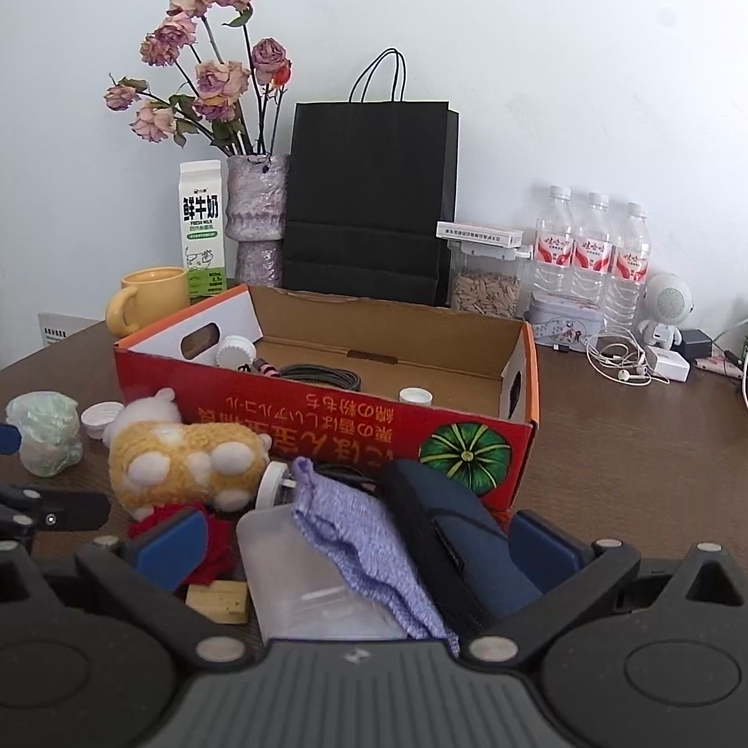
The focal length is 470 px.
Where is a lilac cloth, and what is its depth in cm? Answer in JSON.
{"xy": [380, 557], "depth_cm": 15.9}
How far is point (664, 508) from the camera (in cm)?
30.1
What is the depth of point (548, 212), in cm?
62.6
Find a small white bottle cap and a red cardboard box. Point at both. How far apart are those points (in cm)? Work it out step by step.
Small white bottle cap: at (234, 351), depth ≈ 44.9 cm
Red cardboard box: at (477, 365), depth ≈ 48.8 cm
Gap in the image plane ≈ 25.1 cm
Depth gap = 48.8 - 44.9 = 3.9 cm
Distance = sqrt(gap in the image plane^2 + depth gap^2) = sqrt(25.1^2 + 3.9^2) = 25.4 cm
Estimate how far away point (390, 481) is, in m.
0.26
